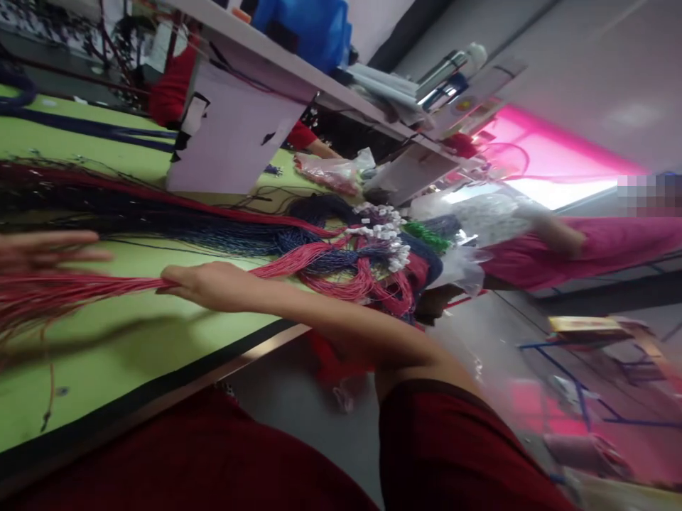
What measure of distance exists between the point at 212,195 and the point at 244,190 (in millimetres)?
92

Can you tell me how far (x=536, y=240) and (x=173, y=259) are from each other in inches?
68.38

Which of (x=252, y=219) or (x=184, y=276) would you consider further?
(x=252, y=219)

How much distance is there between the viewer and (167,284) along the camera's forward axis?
0.192m

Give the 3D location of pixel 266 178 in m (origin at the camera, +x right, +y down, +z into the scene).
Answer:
(-0.248, -0.358, 0.741)

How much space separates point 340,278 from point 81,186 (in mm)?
583

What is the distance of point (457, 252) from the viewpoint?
1.402 meters

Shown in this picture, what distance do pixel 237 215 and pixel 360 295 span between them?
1.235 feet

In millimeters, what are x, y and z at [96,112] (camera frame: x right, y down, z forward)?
(-603, -496, 403)

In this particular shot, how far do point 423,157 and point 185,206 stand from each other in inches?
42.04

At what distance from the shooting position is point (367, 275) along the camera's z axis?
644 millimetres

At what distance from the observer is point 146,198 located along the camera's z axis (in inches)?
13.38

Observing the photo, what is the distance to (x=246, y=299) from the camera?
0.209 meters

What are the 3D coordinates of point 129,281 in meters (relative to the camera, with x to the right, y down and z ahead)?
(-0.201, 0.035, 0.168)

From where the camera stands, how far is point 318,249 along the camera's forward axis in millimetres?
499

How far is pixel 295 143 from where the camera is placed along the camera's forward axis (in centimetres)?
111.8

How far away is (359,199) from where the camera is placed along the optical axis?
3.826 ft

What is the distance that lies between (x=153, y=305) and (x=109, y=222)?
0.205 metres

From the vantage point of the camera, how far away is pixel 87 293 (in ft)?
0.460
